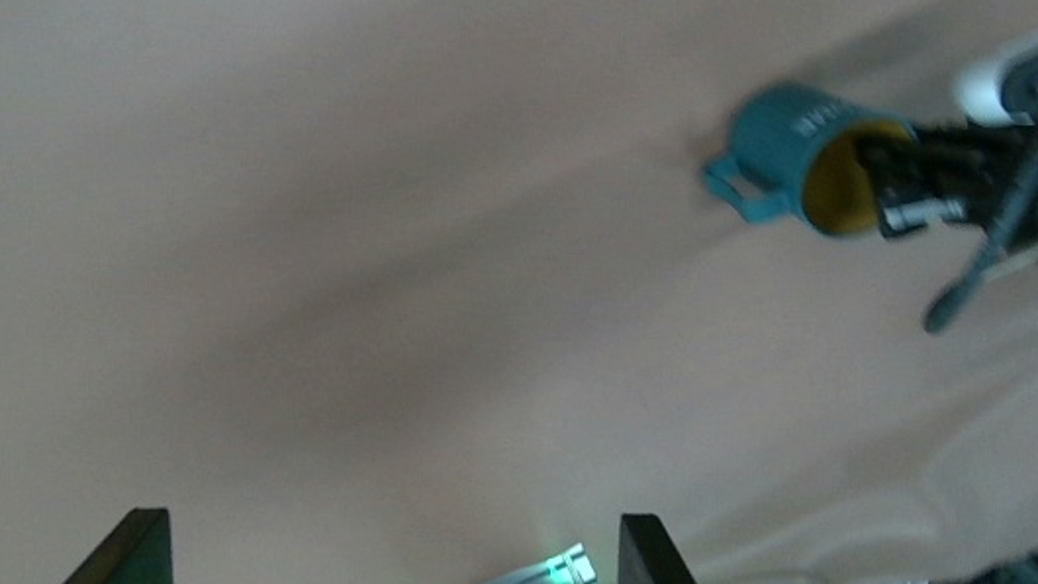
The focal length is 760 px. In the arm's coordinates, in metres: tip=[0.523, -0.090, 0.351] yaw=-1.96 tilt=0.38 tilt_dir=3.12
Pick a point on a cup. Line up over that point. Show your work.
Cup: at (805, 151)
Going straight down, the gripper lands at: (348, 103)
Gap right in the image ~ 0.265 m
Gap up in the image ~ -0.021 m
Image right, in the arm's axes = (cos(yaw), sin(yaw)) = (cos(-1.96), sin(-1.96)) = (-0.379, -0.925)
Image up, in the arm's axes = (-sin(yaw), cos(yaw)) = (0.925, -0.379)
Move = gap right * image right + gap up * image up = 0.265 * (-0.379, -0.925) + (-0.021) * (0.925, -0.379) = (-0.120, -0.237) m
Goal = tip + move = (0.523, -0.090) + (-0.120, -0.237) = (0.403, -0.327) m
Length of the move = sqrt((-0.120)**2 + (-0.237)**2) = 0.266 m
Lined up to begin with (within 0.02 m)? 0.266 >= 0.02, so no
